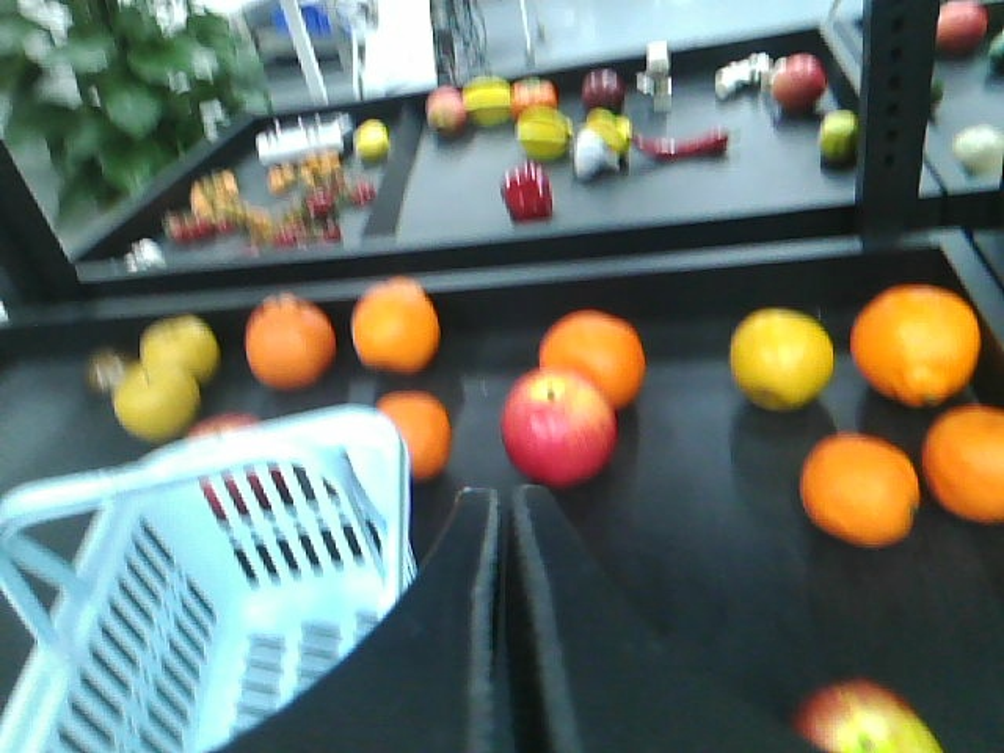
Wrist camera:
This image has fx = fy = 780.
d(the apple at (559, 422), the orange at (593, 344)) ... 10.0 centimetres
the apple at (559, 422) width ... 9.9 centimetres
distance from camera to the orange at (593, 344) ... 69.2 centimetres
